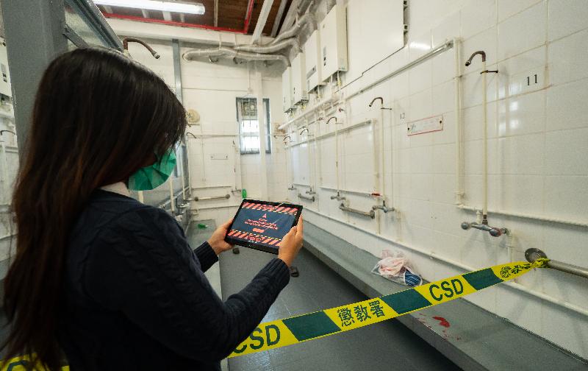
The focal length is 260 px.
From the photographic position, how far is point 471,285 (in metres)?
1.38

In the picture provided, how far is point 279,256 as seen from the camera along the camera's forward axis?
810mm

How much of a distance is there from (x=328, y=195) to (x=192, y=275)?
11.6 ft

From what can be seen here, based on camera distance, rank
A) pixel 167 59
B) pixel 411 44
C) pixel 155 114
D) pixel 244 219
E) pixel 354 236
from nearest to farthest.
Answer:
pixel 155 114, pixel 244 219, pixel 411 44, pixel 354 236, pixel 167 59

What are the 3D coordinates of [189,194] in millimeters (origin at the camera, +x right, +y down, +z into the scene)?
(-2003, 176, 4926)

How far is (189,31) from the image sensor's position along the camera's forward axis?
4641 mm

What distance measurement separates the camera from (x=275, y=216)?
115cm

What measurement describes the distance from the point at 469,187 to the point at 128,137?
2.03 m

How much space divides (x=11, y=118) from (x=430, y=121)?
287 cm

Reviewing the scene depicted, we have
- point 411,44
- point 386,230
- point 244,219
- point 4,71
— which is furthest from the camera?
point 386,230

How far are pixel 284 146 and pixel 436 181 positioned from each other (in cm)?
391

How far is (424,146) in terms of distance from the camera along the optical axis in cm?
214

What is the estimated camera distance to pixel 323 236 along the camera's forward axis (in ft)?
12.5

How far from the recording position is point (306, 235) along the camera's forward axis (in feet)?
13.0

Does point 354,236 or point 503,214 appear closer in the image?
point 503,214

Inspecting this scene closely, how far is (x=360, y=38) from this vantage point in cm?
282

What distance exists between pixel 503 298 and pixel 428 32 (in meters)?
1.97

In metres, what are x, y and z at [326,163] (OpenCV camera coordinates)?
(0.49, -0.34, 3.86)

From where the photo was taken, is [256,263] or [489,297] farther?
[256,263]

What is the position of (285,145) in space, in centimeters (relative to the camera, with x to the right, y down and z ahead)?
(-18, -87, 559)

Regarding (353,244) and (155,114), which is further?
(353,244)

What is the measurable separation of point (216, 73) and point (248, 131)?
1276 mm

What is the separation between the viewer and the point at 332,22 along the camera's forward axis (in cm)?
312
